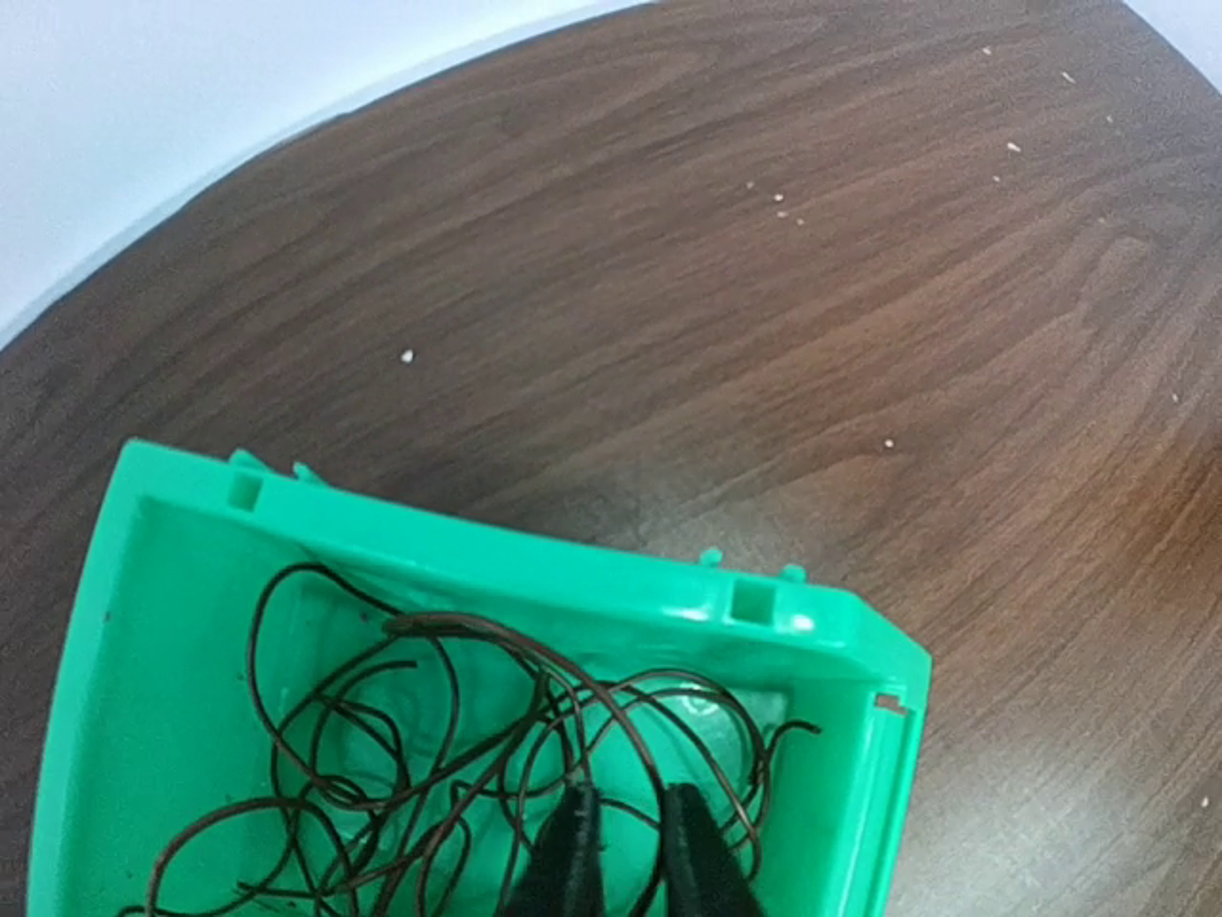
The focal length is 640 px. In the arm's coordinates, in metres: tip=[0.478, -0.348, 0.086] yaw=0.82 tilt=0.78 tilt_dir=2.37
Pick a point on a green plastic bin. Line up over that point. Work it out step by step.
Green plastic bin: at (155, 736)
Spot straight below the gripper: (626, 770)
Error right in the picture ≈ -0.100 m
Error up in the picture ≈ 0.001 m
Picture right, in the arm's axes = (cos(yaw), sin(yaw)) = (cos(0.82), sin(0.82)) = (0.682, 0.731)
Picture up, in the arm's axes = (-sin(yaw), cos(yaw)) = (-0.731, 0.682)
Move = error right × picture right + error up × picture up = -0.100 × (0.682, 0.731) + 0.001 × (-0.731, 0.682) = (-0.069, -0.072) m
New position = tip + move = (0.478, -0.348) + (-0.069, -0.072) = (0.409, -0.420) m
Length of the move = √((-0.069)² + (-0.072)²) = 0.100 m
Lined up before moving (within 0.02 m)? 0.100 ≥ 0.02, so no
